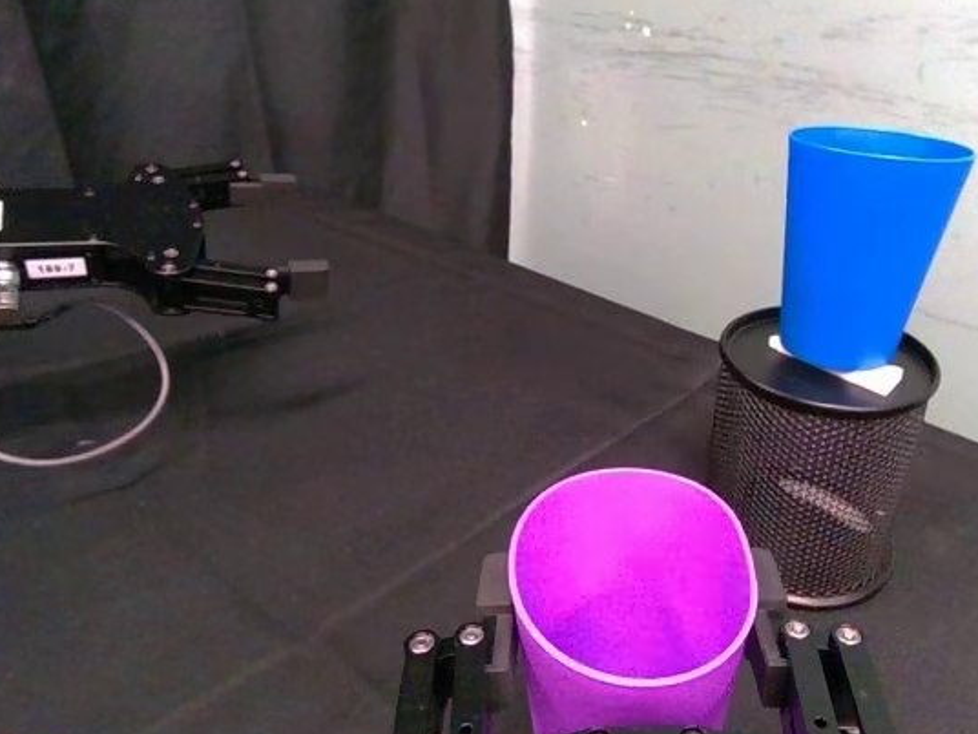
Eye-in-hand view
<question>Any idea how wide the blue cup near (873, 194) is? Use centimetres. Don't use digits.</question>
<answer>five centimetres</answer>
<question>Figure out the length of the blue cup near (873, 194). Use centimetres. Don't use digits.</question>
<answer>nine centimetres</answer>
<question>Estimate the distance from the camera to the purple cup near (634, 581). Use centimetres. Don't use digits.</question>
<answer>seventeen centimetres</answer>
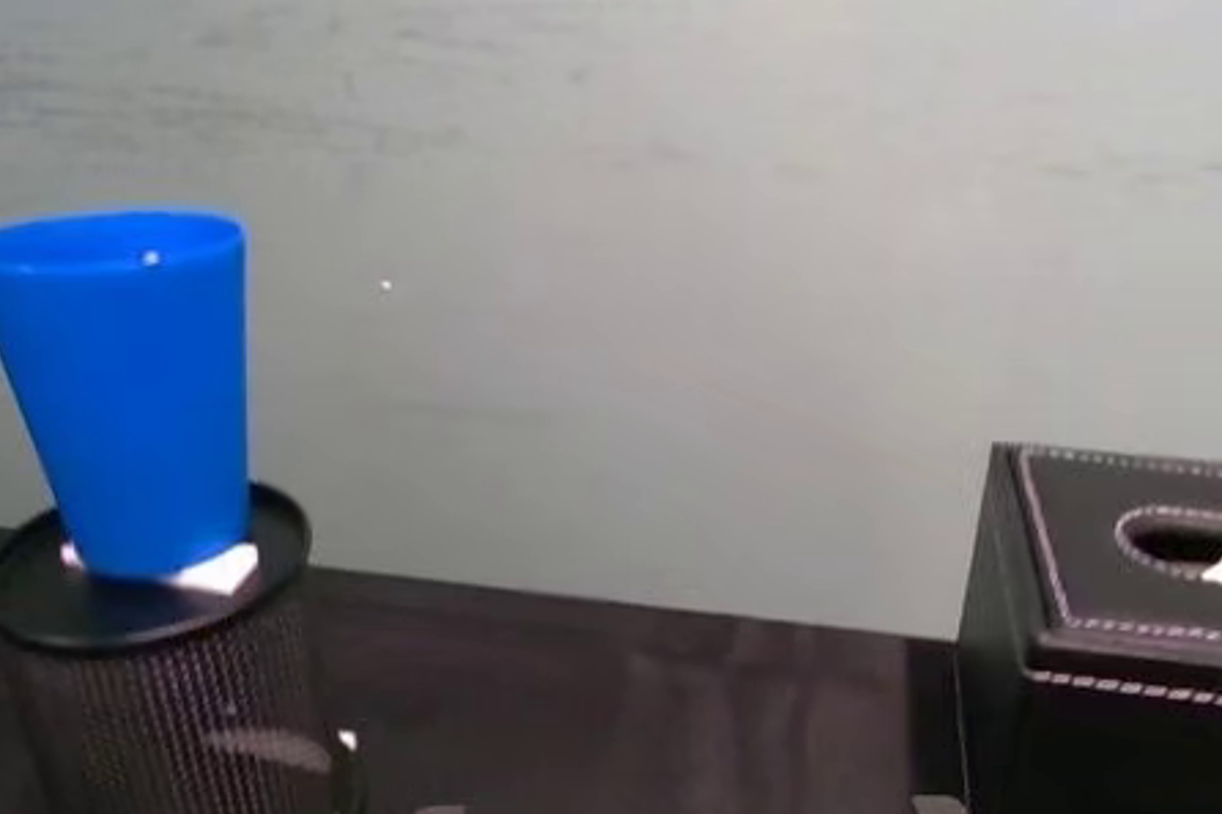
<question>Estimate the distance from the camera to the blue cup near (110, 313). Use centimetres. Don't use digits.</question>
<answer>twenty-three centimetres</answer>
